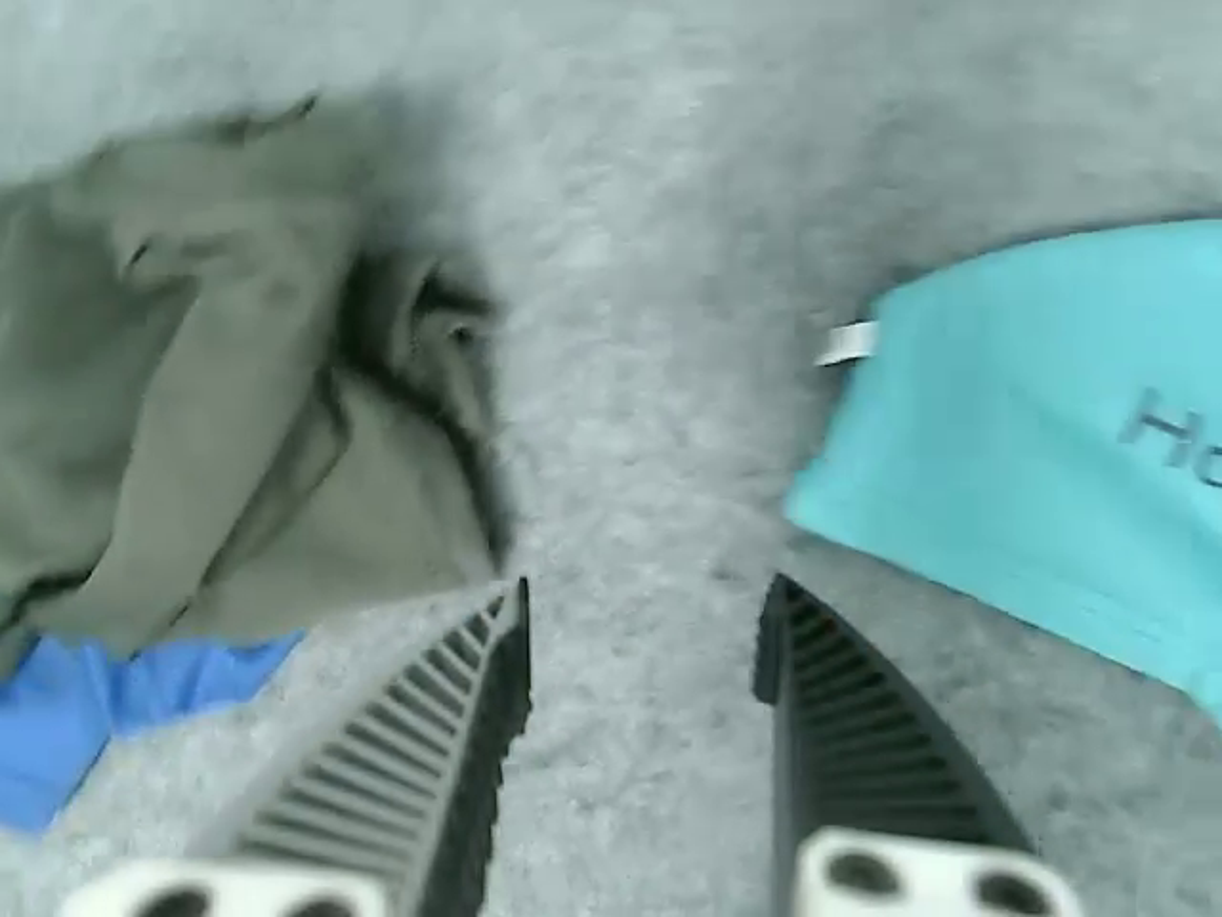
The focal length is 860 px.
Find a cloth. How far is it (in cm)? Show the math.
Pixel: (243, 409)
Opposite edges: (194, 127), (261, 641)
Span in the image = sqrt((261 - 194)**2 + (641 - 127)**2) = 518 px
Physical span ~ 13.7 cm
Distance = focal length * physical span / span in the image = 860 * 13.7 / 518 = 22.7 cm
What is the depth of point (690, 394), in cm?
23.9
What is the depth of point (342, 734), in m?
0.096
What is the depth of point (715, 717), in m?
0.257
